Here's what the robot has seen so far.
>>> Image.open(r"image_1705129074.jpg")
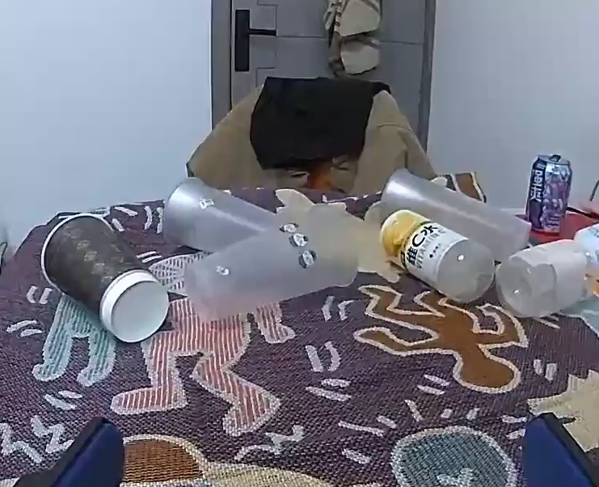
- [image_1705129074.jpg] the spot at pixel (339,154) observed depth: 115.6 centimeters
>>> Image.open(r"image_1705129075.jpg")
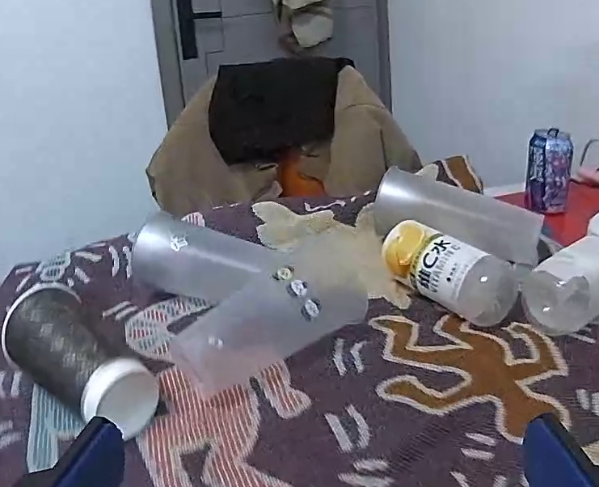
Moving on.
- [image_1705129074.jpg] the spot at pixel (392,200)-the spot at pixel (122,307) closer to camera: the spot at pixel (122,307)
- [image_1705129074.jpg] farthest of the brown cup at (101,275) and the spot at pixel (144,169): the spot at pixel (144,169)
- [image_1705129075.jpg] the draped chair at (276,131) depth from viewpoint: 107.1 centimeters
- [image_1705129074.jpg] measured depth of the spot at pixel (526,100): 139.5 centimeters
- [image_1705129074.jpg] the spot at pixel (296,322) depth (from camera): 45.6 centimeters
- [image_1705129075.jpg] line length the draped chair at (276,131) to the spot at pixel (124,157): 86.9 centimeters
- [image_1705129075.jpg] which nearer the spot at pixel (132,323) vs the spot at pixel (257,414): the spot at pixel (257,414)
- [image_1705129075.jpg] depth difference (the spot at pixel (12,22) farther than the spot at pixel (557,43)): 29.2 centimeters
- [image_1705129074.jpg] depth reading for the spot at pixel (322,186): 119.3 centimeters
